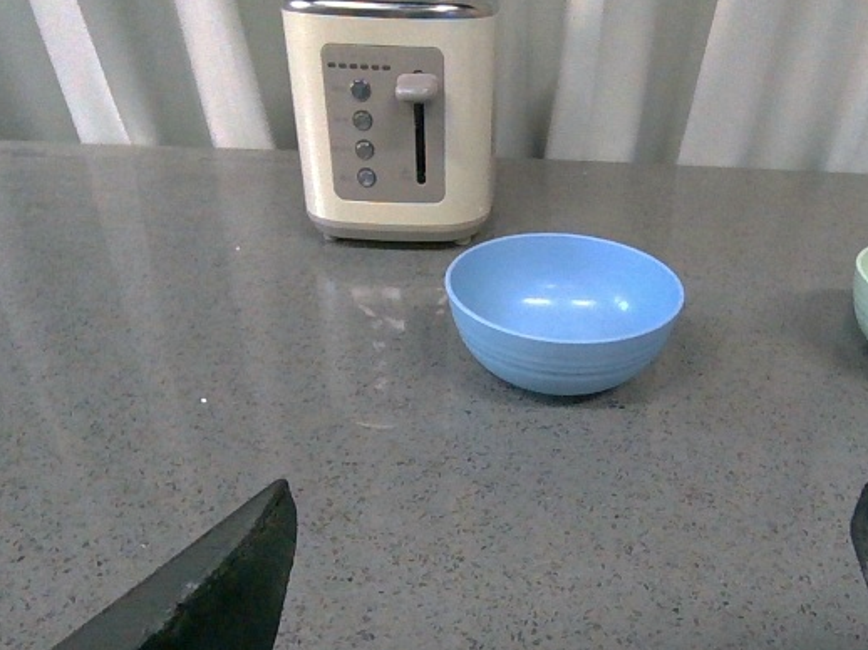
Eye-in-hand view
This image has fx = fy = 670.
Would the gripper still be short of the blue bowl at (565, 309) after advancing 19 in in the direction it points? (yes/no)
no
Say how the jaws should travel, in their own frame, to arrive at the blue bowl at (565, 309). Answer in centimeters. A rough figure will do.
3 to the right, then 12 down, then 32 forward
